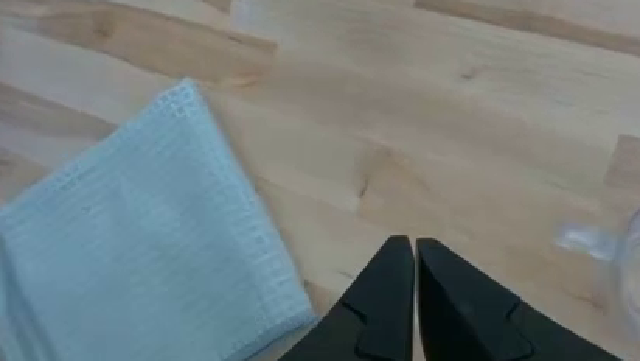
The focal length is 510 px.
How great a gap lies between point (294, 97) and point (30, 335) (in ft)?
0.746

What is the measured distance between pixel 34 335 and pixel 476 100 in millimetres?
312

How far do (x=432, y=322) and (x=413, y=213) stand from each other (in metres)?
0.195

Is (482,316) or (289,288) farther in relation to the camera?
(289,288)

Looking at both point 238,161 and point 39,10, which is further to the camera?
point 39,10

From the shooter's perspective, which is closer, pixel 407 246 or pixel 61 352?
pixel 407 246

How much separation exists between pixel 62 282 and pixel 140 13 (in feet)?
0.642

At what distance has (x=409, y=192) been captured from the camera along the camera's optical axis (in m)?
0.284

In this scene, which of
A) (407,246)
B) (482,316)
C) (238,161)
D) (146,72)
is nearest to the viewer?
(482,316)

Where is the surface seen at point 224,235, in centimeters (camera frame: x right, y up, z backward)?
(-5.4, -3.2, -30.0)

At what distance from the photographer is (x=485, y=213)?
10.47 inches

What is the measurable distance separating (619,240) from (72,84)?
38.3 centimetres

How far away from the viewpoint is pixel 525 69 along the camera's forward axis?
272mm

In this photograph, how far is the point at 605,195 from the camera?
0.803 feet

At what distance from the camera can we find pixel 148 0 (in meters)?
0.386

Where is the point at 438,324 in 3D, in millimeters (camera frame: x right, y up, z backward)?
(20, -25, -85)

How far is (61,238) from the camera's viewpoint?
0.349 meters

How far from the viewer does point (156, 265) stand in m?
0.321

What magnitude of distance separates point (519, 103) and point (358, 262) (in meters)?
0.127

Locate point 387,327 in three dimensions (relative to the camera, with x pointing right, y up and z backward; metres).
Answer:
(0.009, -0.019, -0.066)

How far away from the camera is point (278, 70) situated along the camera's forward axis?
1.090 feet

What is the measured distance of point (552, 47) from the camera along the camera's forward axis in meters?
0.269

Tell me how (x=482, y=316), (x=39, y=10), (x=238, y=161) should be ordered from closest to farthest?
(x=482, y=316), (x=238, y=161), (x=39, y=10)
